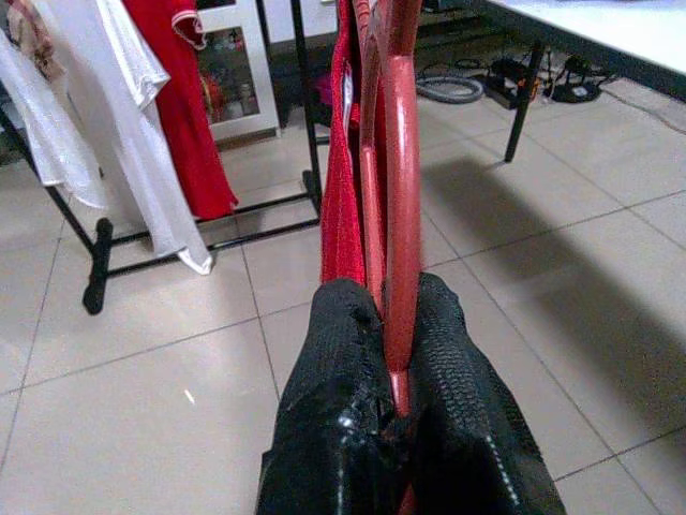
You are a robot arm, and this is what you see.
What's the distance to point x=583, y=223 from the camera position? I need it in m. 1.137 m
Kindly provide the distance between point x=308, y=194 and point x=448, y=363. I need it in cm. 125.5 cm
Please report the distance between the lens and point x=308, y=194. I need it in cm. 129.7 cm
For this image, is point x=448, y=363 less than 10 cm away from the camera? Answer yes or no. yes
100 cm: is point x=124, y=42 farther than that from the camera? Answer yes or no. no
